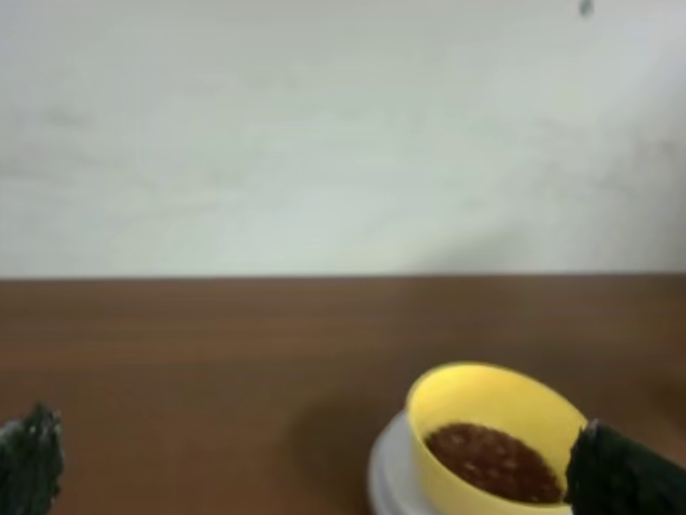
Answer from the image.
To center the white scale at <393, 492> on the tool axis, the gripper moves 4.4 centimeters right and 21.4 centimeters down.
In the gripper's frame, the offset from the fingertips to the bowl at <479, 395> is 11.3 centimeters right, 19.2 centimeters down and 24.0 centimeters forward.
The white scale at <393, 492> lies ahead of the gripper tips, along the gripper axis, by 17.4 centimeters.
